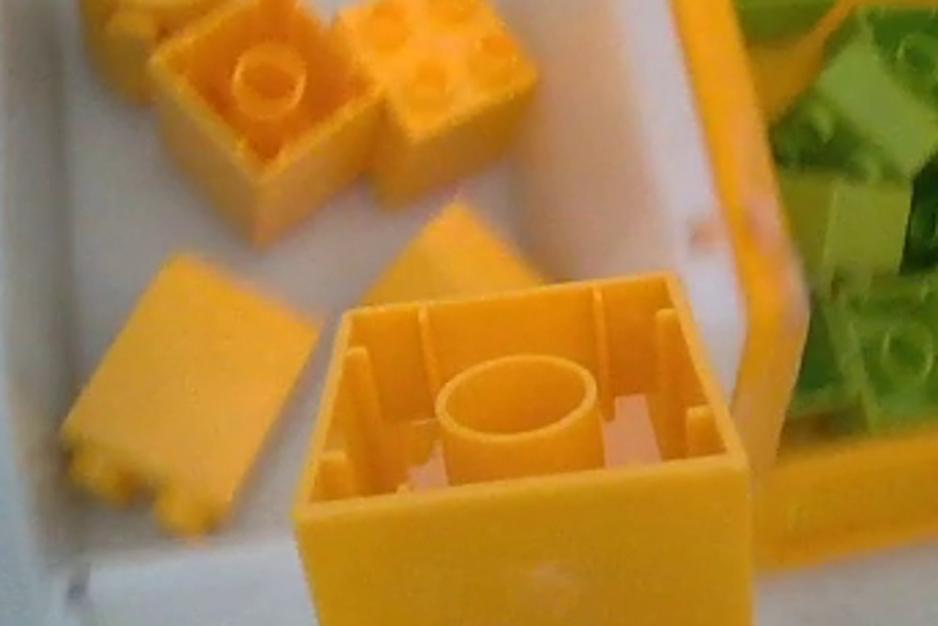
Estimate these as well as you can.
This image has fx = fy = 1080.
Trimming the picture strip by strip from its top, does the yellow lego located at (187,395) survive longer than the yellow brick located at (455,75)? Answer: yes
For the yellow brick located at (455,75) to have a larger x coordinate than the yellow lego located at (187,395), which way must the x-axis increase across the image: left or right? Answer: right
